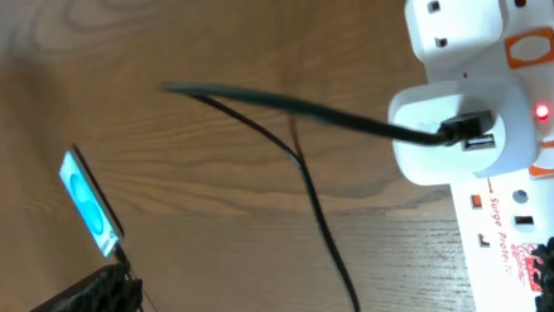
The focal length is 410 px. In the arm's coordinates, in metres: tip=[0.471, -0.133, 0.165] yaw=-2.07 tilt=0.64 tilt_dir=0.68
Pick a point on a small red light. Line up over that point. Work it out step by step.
Small red light: pixel (545, 111)
Spot straight below the gripper: (463, 170)
Offset right in the picture ≈ 0.027 m
Offset up in the picture ≈ 0.026 m
Picture right, in the arm's axes = (cos(yaw), sin(yaw)) = (cos(-2.07), sin(-2.07)) = (-0.479, -0.878)
Picture up, in the arm's axes = (-sin(yaw), cos(yaw)) = (0.878, -0.479)
Move = offset right · picture right + offset up · picture up = 0.027 · (-0.479, -0.878) + 0.026 · (0.878, -0.479) = (0.010, -0.036) m
New position = tip + move = (0.471, -0.133) + (0.010, -0.036) = (0.481, -0.169) m
Length of the move = √(0.010² + (-0.036)²) = 0.037 m
Already lined up (within 0.02 m)? 0.037 ≥ 0.02, so no
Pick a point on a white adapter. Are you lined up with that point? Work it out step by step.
White adapter: pixel (481, 14)
Spot straight below the gripper: (463, 170)
Offset right in the picture ≈ -0.004 m
Offset up in the picture ≈ 0.072 m
Picture right, in the arm's axes = (cos(yaw), sin(yaw)) = (cos(-2.07), sin(-2.07)) = (-0.479, -0.878)
Picture up, in the arm's axes = (-sin(yaw), cos(yaw)) = (0.878, -0.479)
Move = offset right · picture right + offset up · picture up = -0.004 · (-0.479, -0.878) + 0.072 · (0.878, -0.479) = (0.065, -0.031) m
New position = tip + move = (0.471, -0.133) + (0.065, -0.031) = (0.536, -0.164) m
Length of the move = √(0.065² + (-0.031)²) = 0.072 m
Lined up (within 0.02 m)? 0.072 ≥ 0.02, so no
